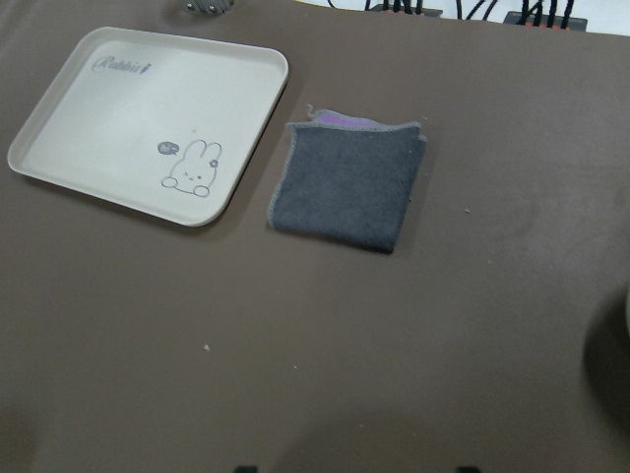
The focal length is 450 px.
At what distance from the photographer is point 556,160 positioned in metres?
0.392

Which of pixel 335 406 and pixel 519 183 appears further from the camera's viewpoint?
pixel 519 183

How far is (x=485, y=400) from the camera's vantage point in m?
0.335

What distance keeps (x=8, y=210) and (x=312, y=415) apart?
42.4cm

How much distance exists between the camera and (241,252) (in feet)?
1.411

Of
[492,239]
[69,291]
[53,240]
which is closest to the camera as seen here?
[492,239]

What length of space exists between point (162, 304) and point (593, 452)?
364mm

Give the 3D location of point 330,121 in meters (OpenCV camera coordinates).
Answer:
(0.014, -0.112, 0.449)

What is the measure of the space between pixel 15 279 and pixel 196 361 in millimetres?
238

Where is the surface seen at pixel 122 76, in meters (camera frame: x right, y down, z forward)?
(-0.239, -0.196, 0.562)

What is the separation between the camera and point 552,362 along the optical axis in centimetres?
33.4

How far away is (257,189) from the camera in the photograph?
454 millimetres

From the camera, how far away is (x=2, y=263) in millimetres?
495

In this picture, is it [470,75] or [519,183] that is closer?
[519,183]

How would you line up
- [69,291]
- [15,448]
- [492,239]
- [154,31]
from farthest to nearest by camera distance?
[154,31] → [69,291] → [15,448] → [492,239]

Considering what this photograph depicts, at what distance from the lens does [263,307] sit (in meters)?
0.404

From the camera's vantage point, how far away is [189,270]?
1.431 feet

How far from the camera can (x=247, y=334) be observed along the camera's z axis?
1.306 feet

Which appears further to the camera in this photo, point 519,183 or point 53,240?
point 53,240

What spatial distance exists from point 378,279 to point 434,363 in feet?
0.266

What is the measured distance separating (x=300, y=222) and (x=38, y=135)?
0.373 metres

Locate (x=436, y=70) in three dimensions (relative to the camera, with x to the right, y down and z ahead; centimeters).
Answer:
(12.1, -16.5, 45.7)

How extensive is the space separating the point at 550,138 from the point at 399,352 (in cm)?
23.0
